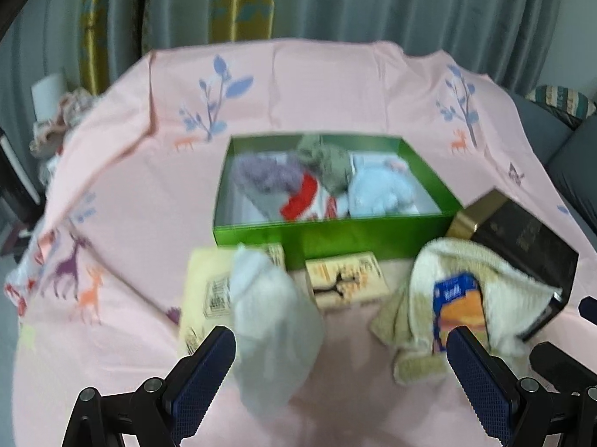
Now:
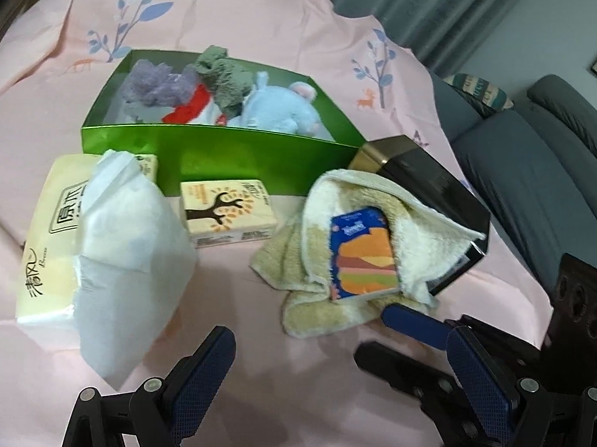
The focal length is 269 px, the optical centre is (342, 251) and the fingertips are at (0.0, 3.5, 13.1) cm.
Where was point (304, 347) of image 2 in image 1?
[410, 393]
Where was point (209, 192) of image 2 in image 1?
[331, 270]
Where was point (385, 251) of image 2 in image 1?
[477, 312]
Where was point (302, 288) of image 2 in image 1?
[409, 346]
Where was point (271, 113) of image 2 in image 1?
[373, 192]
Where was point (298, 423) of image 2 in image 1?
out of view
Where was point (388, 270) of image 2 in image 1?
[480, 328]
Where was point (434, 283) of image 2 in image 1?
[524, 331]
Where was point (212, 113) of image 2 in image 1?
[322, 197]
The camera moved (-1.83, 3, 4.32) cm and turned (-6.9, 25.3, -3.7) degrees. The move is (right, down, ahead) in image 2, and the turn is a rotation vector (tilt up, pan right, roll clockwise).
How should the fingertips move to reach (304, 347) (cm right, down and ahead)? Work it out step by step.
In image 1: (410, 393)
Lens distortion: too large to triangulate
Depth ≈ 17.8 cm
Right of the camera ≈ -2.6 cm
Down from the camera ≈ 6.7 cm
Offset = (right, down, depth) - fingertips = (-2.6, 6.7, 17.8) - (0.0, 3.5, 13.1) = (-2.6, 3.2, 4.7) cm
Between the fingers? no
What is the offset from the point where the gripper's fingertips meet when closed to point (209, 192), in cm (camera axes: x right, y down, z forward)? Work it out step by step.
In image 1: (331, 270)
Lens distortion: too large to triangulate
Depth ≈ 18.6 cm
Right of the camera ≈ -10.2 cm
Down from the camera ≈ -4.6 cm
Offset = (right, down, depth) - fingertips = (-10.2, -4.6, 18.6) - (0.0, 3.5, 13.1) = (-10.2, -8.1, 5.5) cm
Between the fingers? no
